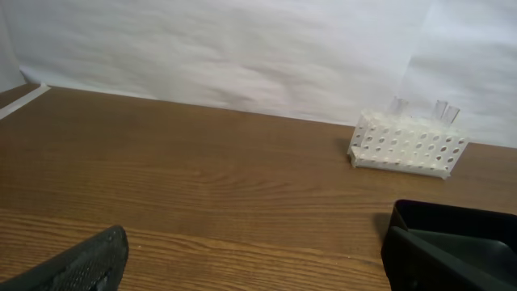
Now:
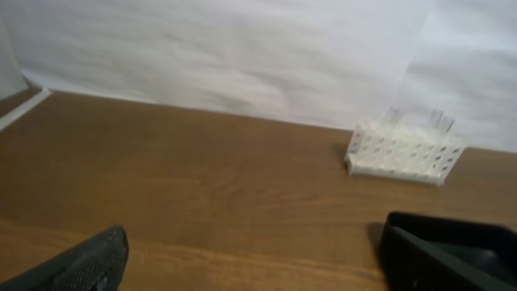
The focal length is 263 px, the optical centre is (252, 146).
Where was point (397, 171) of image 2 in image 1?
[401, 164]
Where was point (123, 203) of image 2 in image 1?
[121, 192]
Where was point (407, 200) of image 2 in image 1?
[413, 191]
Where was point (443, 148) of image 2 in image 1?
[449, 139]
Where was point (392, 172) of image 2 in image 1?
[396, 164]
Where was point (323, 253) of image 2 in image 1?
[328, 242]
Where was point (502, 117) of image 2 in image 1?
[505, 112]
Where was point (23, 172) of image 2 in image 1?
[17, 162]
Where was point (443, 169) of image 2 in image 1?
[449, 161]
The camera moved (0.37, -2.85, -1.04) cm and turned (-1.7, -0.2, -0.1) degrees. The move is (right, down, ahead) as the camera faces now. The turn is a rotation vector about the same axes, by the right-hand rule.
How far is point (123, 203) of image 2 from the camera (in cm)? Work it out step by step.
In image 1: (121, 192)
Lens distortion: small
Corrected for the turn = (121, 192) rotated by (1.7, 0.2, 0.1) degrees = (123, 184)
Parallax in y = 184 - 203 = -19 px
Pixels from centre = 184 - 146 = 38 px
Depth = (focal length * move down - pixels from centre * move ahead) / parallax = (263 * (-2.85) - 38 * (-1.04)) / (-19) = (-749.55 - (-39.52)) / (-19) = -710.03 / (-19) = 37.4 cm
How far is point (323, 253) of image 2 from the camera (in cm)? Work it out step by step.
In image 1: (328, 242)
Lens distortion: small
Corrected for the turn = (328, 242) rotated by (1.7, 0.2, 0.1) degrees = (328, 233)
Parallax in y = 233 - 253 = -20 px
Pixels from centre = 233 - 146 = 87 px
Depth = (focal length * move down - pixels from centre * move ahead) / parallax = (263 * (-2.85) - 87 * (-1.04)) / (-20) = (-749.55 - (-90.48)) / (-20) = -659.07 / (-20) = 33.0 cm
